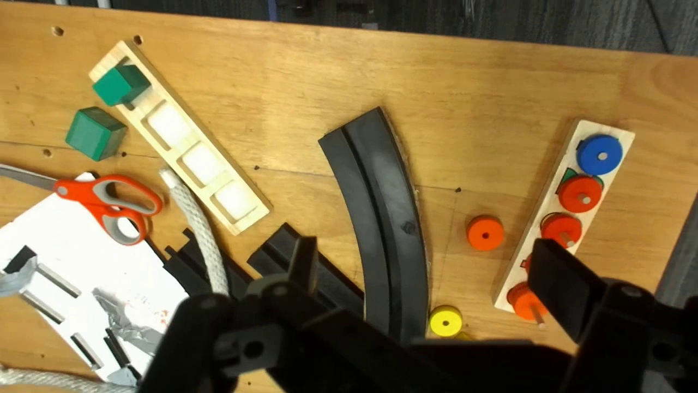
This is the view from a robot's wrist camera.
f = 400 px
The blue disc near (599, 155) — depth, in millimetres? 363 mm
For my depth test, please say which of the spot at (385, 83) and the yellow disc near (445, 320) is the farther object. the yellow disc near (445, 320)
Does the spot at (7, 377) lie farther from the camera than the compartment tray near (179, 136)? yep
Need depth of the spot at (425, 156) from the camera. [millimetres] 406 mm
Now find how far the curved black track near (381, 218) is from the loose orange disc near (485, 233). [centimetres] 11.7 cm
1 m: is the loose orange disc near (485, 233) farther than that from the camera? nope
